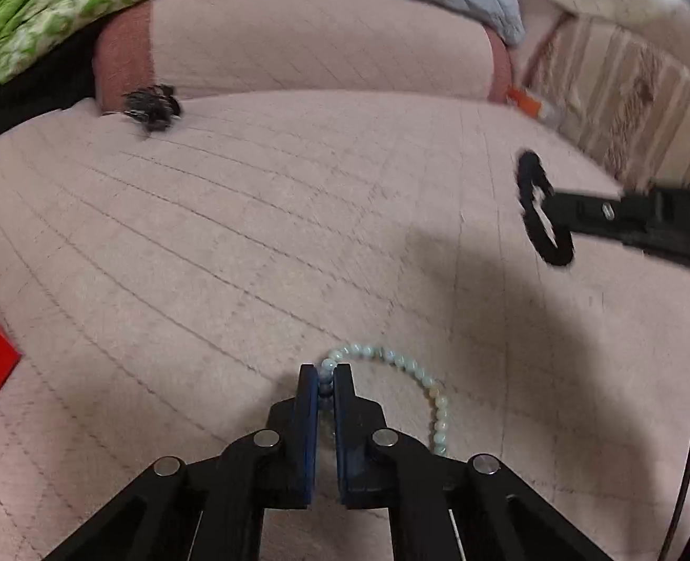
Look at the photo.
Is distance camera to pixel [390, 180] smaller than 0.1 metres? Reply YES or NO.
=> NO
Can you tell how far the pink bolster at [318, 44] is from the camera? Measure in meters.
=> ~0.39 metres
Estimate, in the real 3D scene, the distance from the pink bolster at [318, 44] to the small spiky black hair accessory at [152, 106]. Measure in meters.
=> ~0.28 metres
Which sits in front relative to the camera, the small spiky black hair accessory at [152, 106] or pixel [164, 463]?
=> pixel [164, 463]
Would pixel [495, 99] be farther from the viewpoint than pixel [184, 55]? Reply YES or NO.
=> YES
Work out how far pixel [164, 463] is from pixel [545, 255]. Measure in meters.
=> ~0.16 metres
Please estimate how far pixel [184, 55] lies from pixel [163, 437]. Measure in meters.
=> ~0.46 metres
Next: pixel [163, 437] or pixel [545, 255], which is closer to the camera?
=> pixel [163, 437]
